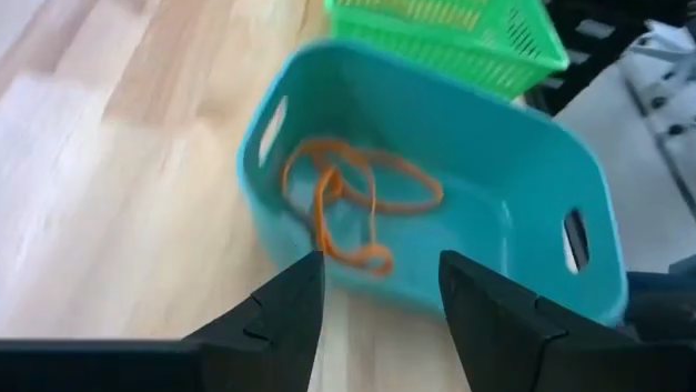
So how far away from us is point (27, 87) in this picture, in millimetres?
182 mm
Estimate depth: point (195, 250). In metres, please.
0.160 m
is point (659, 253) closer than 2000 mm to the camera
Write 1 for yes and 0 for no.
1
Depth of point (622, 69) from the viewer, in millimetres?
2173 mm
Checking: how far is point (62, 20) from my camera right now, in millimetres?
210 mm
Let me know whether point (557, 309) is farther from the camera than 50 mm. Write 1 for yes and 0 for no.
1
